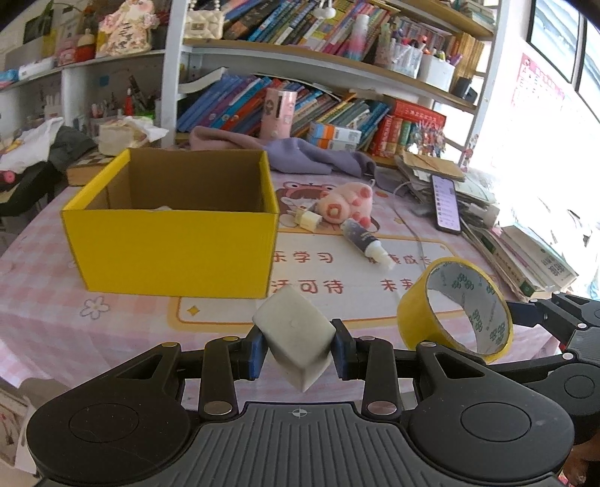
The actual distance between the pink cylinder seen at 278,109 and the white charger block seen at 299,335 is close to 67 cm.
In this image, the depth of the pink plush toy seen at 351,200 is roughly 48 cm.
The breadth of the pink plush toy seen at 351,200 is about 10 cm.
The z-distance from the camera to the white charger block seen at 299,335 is 12 cm.
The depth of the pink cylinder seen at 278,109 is 64 cm.
